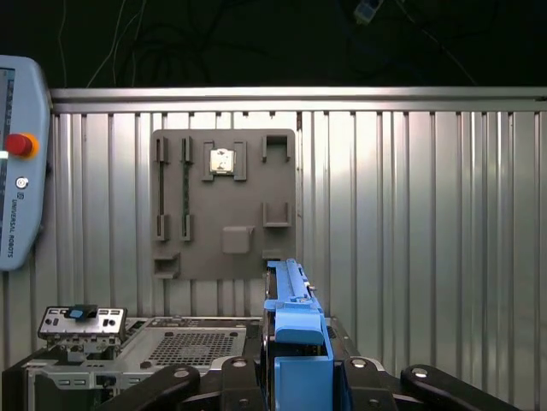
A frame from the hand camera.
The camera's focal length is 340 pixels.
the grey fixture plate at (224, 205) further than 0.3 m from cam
yes

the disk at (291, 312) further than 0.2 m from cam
no

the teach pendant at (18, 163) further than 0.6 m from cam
no

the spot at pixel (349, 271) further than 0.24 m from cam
yes

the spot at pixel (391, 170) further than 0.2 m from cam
yes

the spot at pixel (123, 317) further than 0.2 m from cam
yes

